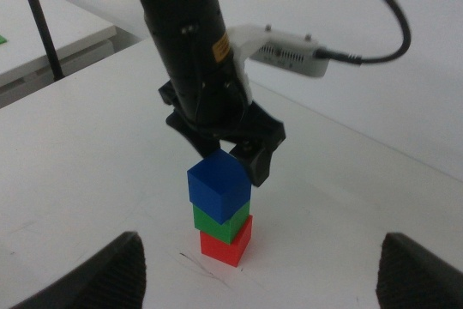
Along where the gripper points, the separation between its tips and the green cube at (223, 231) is 0.279m.
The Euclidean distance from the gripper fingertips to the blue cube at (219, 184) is 0.263m.
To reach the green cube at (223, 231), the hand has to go left.
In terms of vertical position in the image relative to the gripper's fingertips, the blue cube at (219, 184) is further up.
